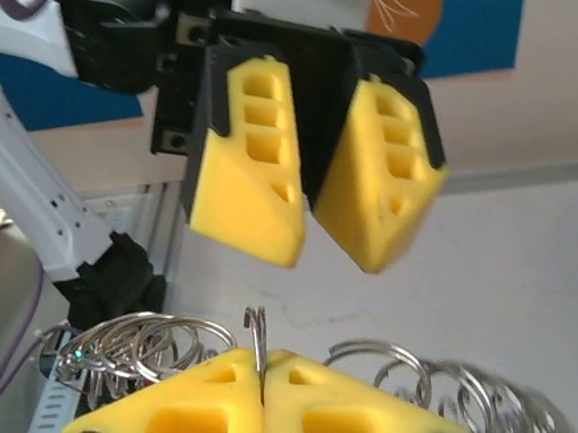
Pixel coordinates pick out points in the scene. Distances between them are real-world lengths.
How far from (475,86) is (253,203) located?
70.9 centimetres

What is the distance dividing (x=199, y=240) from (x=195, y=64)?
0.55 m

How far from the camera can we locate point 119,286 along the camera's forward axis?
512 mm

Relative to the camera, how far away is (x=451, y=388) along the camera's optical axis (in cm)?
52.2

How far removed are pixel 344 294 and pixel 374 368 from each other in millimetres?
105

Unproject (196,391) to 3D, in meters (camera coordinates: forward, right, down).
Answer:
(0.075, -0.013, 0.025)

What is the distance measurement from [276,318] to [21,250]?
40.6 cm

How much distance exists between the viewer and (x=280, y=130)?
0.14m

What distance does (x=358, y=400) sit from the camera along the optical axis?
74 millimetres

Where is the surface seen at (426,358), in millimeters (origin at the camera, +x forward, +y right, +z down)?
(549, 140, 144)

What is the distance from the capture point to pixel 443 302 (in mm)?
605

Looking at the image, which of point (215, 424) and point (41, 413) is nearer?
point (215, 424)

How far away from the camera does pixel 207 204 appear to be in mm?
143

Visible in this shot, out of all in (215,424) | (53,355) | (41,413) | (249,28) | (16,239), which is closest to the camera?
(215,424)

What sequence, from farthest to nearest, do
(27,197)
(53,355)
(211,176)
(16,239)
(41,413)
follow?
1. (16,239)
2. (53,355)
3. (41,413)
4. (27,197)
5. (211,176)

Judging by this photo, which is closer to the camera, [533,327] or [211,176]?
[211,176]

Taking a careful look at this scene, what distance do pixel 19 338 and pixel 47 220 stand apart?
0.23m

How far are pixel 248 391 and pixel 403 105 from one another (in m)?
0.12

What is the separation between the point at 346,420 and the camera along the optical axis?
74 mm

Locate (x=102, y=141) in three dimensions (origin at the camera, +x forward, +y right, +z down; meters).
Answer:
(0.784, -0.288, -0.117)

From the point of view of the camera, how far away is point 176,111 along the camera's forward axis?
20.1 centimetres

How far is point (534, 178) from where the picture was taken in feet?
2.56

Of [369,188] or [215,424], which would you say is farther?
[369,188]
